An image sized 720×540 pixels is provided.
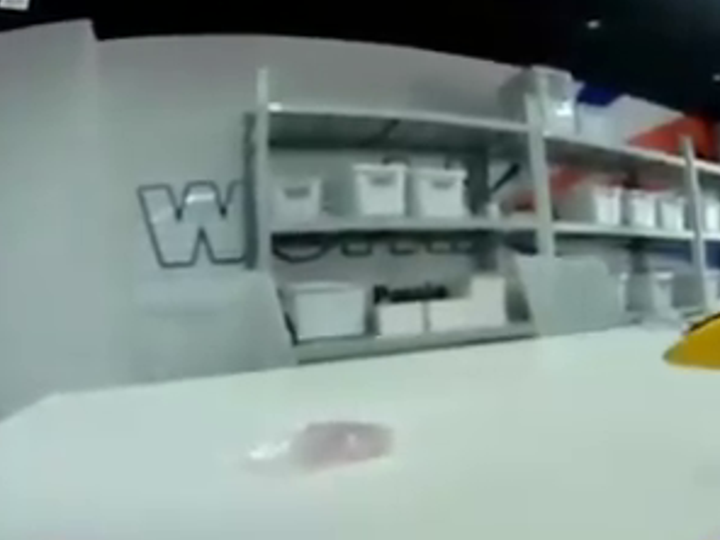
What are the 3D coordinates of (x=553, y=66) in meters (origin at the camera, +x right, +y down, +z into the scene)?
(1.426, -1.610, 3.573)

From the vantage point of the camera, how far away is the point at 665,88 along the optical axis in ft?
12.428

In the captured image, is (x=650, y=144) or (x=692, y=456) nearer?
(x=692, y=456)

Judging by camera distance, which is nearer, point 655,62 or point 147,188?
point 147,188

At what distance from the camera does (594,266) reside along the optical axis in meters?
1.693

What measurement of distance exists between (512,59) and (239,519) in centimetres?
380.6

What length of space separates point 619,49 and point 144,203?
3.372 meters

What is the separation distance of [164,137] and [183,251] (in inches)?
26.20

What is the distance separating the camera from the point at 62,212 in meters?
2.434

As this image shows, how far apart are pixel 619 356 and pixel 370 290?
7.215ft

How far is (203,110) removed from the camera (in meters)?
2.828

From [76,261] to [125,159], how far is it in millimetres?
610

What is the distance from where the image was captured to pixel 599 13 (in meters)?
2.862

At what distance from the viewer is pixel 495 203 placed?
3363 millimetres

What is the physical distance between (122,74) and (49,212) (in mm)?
889

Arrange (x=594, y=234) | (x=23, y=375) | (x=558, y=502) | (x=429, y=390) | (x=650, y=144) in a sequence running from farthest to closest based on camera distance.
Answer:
(x=650, y=144), (x=594, y=234), (x=23, y=375), (x=429, y=390), (x=558, y=502)

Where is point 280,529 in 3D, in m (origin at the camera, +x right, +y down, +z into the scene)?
(-0.053, 0.158, 0.289)

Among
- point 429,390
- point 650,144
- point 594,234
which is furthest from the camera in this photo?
point 650,144

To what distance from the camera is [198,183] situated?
9.176ft

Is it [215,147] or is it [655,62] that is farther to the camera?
[655,62]

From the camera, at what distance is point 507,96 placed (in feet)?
10.618

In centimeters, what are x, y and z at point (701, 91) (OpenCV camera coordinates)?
(298.6, -174.3, 372.8)

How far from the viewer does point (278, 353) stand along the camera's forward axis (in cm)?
154.5
